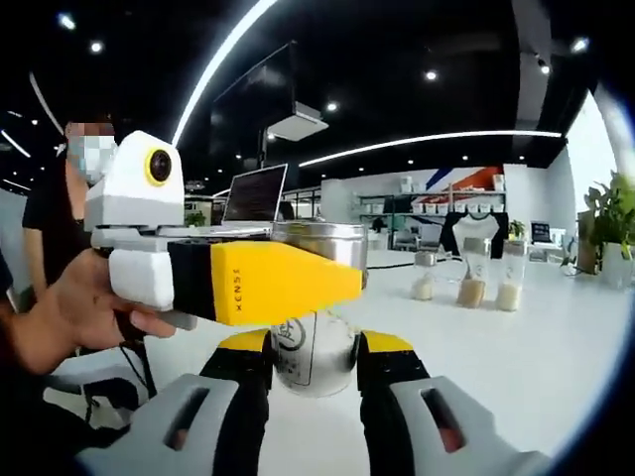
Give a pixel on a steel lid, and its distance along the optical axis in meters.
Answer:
[332,236], 0.073 meters

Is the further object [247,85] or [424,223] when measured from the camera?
[424,223]

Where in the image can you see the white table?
(516, 347)

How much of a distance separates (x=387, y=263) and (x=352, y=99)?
3052 millimetres

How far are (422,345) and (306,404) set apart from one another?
14.8cm

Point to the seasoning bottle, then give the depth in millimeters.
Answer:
(319, 349), 85 millimeters

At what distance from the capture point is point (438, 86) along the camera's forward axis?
1.975 metres

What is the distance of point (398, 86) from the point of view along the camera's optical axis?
2.233 m

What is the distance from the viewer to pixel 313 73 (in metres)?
2.199

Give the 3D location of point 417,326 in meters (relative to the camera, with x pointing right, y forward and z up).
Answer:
(0.140, 0.244, -0.122)

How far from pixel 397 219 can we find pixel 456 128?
2.248 metres

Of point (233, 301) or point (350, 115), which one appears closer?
point (233, 301)

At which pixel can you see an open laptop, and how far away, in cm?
(253, 194), 79.6 cm

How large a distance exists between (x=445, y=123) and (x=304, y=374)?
427.5 centimetres

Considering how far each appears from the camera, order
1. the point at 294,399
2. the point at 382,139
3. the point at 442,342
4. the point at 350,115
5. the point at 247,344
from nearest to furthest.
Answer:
the point at 247,344
the point at 294,399
the point at 442,342
the point at 350,115
the point at 382,139

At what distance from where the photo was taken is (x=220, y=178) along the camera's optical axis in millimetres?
5281

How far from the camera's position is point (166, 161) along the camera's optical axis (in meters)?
0.106

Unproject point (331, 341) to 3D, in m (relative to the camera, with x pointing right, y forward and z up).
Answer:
(0.008, 0.086, -0.046)

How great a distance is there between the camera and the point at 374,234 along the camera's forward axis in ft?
13.173

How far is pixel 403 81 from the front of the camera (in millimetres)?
2098

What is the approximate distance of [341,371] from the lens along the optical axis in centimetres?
8.9

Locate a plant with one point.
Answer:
[610,213]
